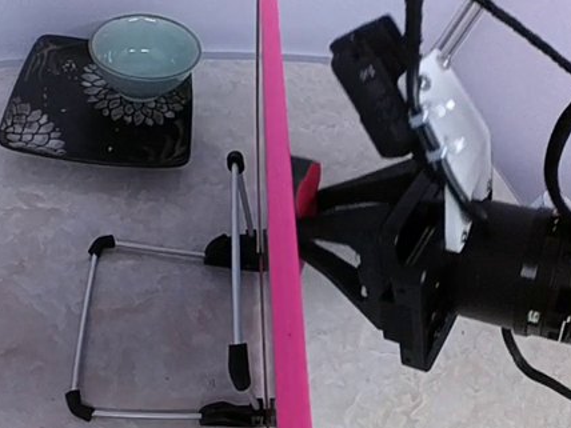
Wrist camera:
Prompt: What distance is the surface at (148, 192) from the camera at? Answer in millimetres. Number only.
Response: 440

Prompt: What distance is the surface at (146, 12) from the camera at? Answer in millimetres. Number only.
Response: 539

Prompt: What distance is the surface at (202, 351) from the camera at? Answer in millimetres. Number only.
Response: 365

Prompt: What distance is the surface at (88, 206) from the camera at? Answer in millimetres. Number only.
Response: 407

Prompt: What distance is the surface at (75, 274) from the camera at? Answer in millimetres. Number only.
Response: 363

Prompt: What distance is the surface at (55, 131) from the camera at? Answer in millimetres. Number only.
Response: 428

